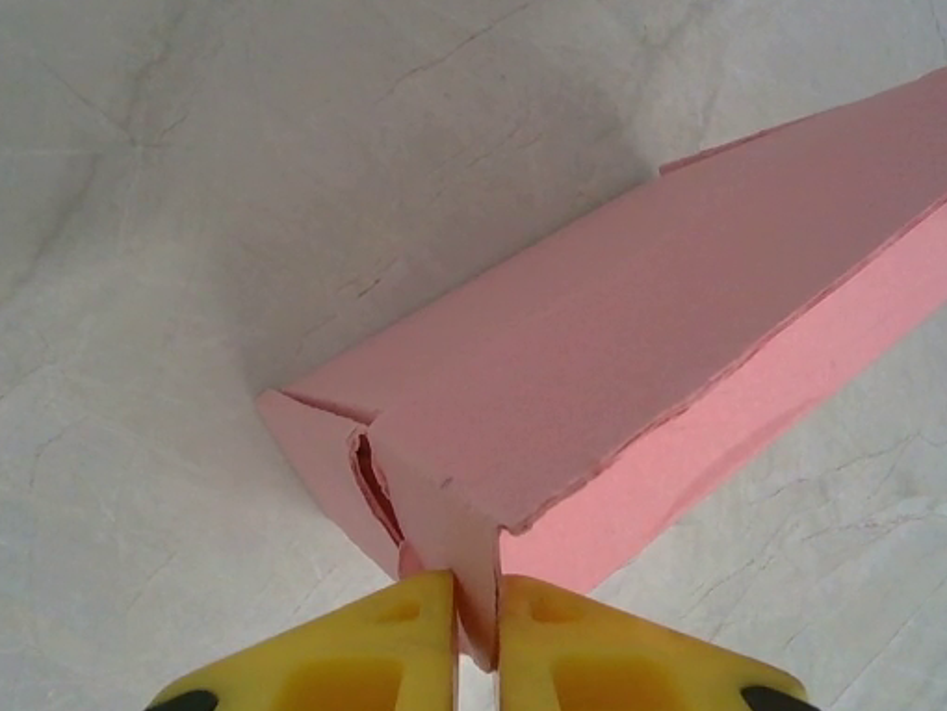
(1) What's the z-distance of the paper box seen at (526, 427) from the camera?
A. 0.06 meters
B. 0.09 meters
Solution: B
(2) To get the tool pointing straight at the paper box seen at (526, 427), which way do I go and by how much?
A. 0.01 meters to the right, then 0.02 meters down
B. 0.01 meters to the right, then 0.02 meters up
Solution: B
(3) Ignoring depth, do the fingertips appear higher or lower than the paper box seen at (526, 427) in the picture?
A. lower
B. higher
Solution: A
